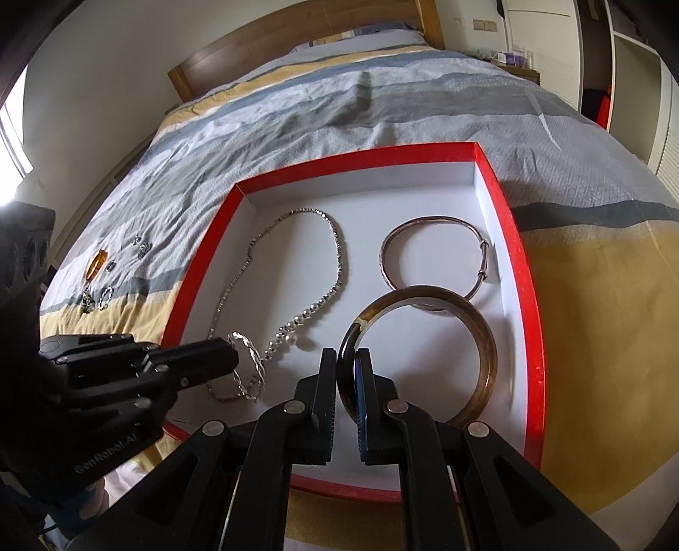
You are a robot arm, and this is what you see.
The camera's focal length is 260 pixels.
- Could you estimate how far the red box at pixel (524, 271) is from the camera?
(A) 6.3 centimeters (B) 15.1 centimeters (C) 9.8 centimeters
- C
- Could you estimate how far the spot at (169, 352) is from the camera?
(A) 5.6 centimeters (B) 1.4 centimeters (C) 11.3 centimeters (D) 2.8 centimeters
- C
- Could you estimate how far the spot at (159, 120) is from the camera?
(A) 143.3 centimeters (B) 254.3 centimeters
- A
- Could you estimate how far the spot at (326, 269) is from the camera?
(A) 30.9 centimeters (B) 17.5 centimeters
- B
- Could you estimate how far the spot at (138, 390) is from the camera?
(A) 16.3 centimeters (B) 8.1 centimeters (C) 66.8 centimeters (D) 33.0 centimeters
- B
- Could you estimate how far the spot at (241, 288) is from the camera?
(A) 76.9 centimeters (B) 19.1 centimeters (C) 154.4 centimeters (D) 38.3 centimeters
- B
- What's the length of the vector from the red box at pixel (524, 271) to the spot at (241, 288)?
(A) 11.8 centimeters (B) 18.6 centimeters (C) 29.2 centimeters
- B
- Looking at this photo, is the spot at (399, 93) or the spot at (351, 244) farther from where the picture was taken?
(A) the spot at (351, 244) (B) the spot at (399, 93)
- B
